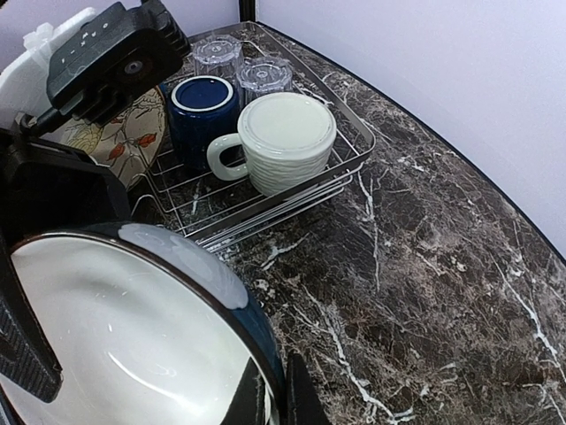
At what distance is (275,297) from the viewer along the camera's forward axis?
0.323 metres

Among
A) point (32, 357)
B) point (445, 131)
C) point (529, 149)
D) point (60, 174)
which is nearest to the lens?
point (32, 357)

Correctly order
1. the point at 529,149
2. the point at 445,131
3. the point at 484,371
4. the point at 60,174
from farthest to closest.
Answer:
the point at 445,131 > the point at 529,149 > the point at 484,371 > the point at 60,174

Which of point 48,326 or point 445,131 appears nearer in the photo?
point 48,326

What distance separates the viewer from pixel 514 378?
0.264 meters

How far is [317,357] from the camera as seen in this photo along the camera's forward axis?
291mm

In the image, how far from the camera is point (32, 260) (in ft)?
0.246

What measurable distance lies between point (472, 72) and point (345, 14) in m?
0.255

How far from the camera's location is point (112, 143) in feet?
1.053

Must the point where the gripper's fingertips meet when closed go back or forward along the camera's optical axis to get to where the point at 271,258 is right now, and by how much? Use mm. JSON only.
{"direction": "forward", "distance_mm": 251}

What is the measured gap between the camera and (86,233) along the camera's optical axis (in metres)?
0.071

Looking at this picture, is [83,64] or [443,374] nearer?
[83,64]

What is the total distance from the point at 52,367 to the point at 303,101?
311 millimetres

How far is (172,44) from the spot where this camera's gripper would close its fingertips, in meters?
0.122

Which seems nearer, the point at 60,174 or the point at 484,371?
the point at 60,174

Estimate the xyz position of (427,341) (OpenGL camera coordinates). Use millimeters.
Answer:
(175, -147, -296)

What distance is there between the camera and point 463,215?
0.377 meters

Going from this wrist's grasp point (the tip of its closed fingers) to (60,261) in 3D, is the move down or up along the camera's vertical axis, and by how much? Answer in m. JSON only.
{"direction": "up", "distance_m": 0.037}

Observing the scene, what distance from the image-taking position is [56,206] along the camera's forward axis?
114 millimetres

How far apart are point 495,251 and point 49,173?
483 mm

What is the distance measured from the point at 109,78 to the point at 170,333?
0.314ft

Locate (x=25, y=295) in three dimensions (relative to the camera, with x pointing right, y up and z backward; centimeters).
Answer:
(-8.5, -2.8, -7.6)

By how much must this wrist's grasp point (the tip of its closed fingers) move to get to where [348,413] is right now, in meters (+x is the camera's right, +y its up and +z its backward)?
(0.076, -0.155, -0.167)

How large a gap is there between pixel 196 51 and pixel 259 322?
39.1 centimetres

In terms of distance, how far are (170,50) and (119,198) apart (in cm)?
7.3

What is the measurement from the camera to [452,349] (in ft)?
0.952

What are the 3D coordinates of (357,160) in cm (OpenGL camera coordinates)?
(7.9, 5.0, -27.9)
